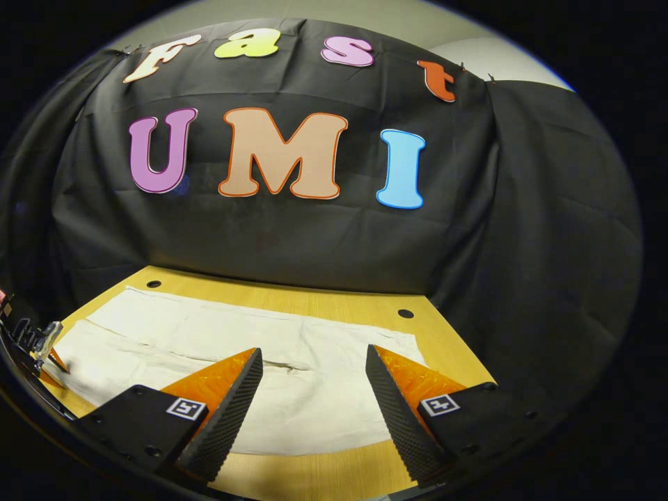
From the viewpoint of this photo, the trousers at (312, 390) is 32.8 cm away.
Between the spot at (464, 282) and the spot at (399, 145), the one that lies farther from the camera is the spot at (464, 282).
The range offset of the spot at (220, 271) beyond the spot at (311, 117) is 11.5 cm.
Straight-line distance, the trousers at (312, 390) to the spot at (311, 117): 79.6 cm.
